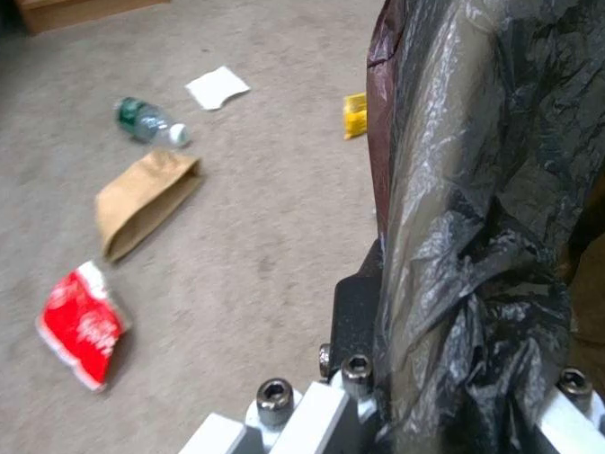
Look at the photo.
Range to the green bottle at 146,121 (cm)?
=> 88.0 centimeters, roughly.
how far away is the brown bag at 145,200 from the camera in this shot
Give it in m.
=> Roughly 0.711 meters.
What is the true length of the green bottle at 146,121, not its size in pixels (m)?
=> About 0.163 meters.
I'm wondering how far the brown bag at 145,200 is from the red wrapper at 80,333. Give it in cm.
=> Straight line: 18.5 centimeters.
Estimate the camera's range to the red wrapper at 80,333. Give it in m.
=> 0.599 meters or so.
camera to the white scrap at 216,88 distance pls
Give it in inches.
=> 38.6 inches.
